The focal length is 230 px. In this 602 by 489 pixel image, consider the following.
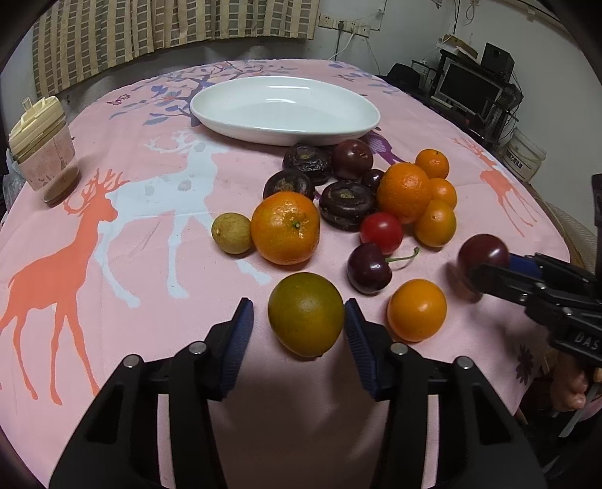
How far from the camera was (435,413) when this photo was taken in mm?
85

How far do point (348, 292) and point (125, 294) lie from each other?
0.144 meters

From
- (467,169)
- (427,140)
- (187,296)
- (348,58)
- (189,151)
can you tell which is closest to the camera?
(187,296)

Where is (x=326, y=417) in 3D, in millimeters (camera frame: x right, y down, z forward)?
(14, 85, 92)

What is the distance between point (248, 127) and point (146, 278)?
6.08 inches

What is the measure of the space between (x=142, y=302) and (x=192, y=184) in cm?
11.1

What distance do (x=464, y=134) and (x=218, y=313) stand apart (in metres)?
0.597

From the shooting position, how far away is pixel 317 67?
0.575m

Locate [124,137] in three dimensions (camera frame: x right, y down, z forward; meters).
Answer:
(-0.245, -0.156, 0.232)

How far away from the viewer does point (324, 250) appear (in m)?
0.157

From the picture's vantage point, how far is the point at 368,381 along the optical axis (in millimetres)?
71

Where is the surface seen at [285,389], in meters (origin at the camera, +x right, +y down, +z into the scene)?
(-0.006, 0.071, 0.101)

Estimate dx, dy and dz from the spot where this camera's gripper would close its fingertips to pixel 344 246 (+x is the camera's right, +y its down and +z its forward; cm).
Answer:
(3.3, -3.6, 3.0)

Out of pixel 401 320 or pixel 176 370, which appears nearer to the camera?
pixel 176 370

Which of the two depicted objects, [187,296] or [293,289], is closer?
[293,289]

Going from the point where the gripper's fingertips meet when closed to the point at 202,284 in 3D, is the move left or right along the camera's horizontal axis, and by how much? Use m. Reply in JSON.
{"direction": "left", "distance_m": 0.057}

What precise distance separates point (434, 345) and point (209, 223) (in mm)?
173

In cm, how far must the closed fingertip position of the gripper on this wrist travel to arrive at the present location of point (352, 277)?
3.7

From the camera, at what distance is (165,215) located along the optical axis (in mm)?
160

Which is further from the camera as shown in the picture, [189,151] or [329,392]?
[189,151]

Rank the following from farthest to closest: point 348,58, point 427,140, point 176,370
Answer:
point 348,58 → point 427,140 → point 176,370

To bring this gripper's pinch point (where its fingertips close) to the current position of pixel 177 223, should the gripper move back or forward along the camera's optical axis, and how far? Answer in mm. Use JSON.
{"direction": "forward", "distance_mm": 26}

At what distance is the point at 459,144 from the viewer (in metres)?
0.334

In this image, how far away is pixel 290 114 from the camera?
28.4cm

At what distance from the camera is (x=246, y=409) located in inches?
3.62

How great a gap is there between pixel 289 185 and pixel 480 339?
0.174 meters

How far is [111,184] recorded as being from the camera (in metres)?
0.173
